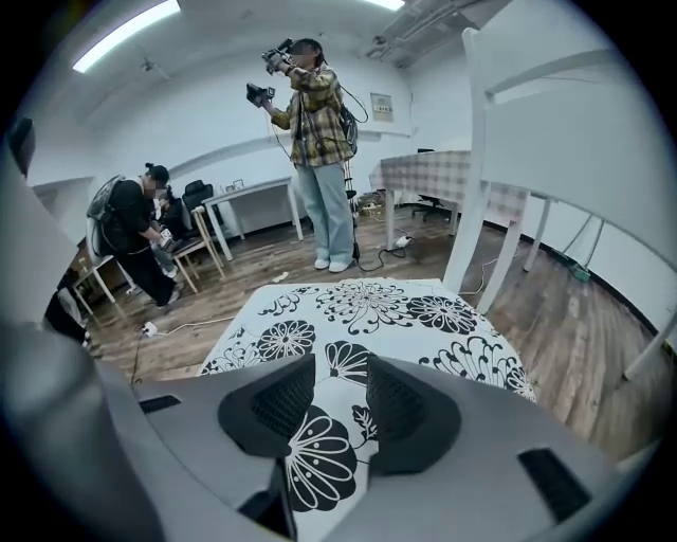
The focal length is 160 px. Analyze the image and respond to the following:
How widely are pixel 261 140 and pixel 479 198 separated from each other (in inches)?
112.36

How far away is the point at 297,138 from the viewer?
0.747 meters

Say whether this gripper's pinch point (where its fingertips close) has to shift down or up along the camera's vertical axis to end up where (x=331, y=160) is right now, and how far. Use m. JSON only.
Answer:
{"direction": "up", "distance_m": 0.697}

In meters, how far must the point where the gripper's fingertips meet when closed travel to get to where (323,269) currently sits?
1.170

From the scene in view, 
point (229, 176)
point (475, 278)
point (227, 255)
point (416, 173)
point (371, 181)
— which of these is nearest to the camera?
point (416, 173)

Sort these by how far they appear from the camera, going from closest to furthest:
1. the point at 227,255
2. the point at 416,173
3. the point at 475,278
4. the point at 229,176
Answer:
the point at 416,173 → the point at 475,278 → the point at 227,255 → the point at 229,176

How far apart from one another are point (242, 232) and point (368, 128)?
9.171 feet

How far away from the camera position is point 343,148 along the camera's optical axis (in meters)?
0.795

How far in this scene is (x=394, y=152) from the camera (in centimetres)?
256.3

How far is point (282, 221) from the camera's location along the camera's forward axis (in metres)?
2.603

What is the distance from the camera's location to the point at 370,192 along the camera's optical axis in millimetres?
2789

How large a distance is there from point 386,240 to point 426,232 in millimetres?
762

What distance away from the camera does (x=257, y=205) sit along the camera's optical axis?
2294 mm

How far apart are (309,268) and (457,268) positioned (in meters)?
1.168

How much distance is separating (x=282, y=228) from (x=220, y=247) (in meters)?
1.069

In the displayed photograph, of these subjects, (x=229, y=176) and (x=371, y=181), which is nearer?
(x=371, y=181)

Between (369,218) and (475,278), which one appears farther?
(369,218)

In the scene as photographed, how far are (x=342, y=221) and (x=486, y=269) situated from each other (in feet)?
3.824

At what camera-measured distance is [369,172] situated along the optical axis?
8.625 feet

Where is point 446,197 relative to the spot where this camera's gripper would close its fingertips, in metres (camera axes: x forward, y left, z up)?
(0.544, -0.541, 0.429)

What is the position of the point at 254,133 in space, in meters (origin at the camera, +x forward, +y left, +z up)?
(1.695, 1.205, 2.016)

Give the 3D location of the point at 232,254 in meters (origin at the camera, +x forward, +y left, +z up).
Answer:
(1.856, 1.386, 0.252)

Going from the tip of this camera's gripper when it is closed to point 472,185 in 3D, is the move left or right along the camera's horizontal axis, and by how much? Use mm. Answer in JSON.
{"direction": "right", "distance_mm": 190}

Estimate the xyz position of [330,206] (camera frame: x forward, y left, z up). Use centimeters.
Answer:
(97.7, 4.9, 42.9)

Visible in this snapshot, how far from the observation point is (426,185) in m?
0.742

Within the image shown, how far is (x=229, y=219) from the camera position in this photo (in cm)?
217.8

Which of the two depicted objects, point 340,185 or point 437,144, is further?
point 437,144
